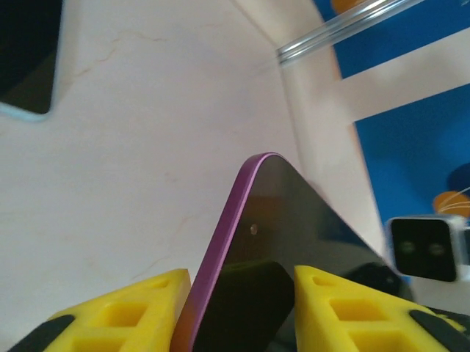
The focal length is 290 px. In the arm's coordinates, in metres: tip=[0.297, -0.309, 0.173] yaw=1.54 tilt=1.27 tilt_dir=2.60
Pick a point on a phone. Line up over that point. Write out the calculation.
Phone: pixel (276, 226)
Spot straight below the gripper: (240, 282)
Error right in the image ≈ -0.001 m
Error up in the image ≈ 0.015 m
Image right, in the arm's axes = (cos(yaw), sin(yaw)) = (cos(1.54), sin(1.54)) = (0.031, 1.000)
Image up, in the arm's axes = (-sin(yaw), cos(yaw)) = (-1.000, 0.031)
Move = error right × image right + error up × image up = -0.001 × (0.031, 1.000) + 0.015 × (-1.000, 0.031) = (-0.015, -0.001) m
Goal = tip + move = (0.297, -0.309) + (-0.015, -0.001) = (0.282, -0.310) m
Length of the move = √((-0.015)² + (-0.001)²) = 0.015 m
Lined up already (within 0.02 m)? 0.015 < 0.02, so yes
